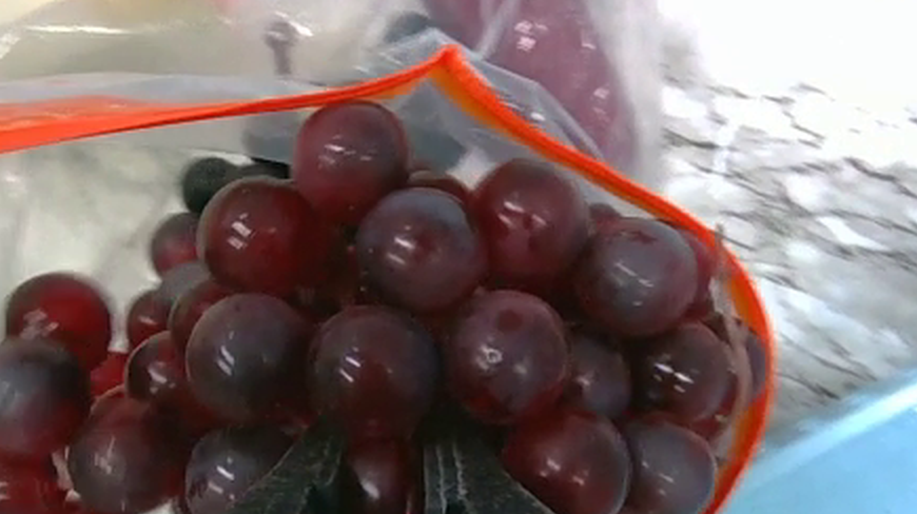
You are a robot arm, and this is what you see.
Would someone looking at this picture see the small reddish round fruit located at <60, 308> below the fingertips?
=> No.
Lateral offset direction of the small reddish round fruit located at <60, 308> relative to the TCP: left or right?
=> Left.
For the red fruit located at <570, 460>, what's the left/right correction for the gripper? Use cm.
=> Right: 3 centimetres.
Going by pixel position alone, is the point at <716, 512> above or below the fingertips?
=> Below.
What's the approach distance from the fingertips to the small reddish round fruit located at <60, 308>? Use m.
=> 0.01 metres.
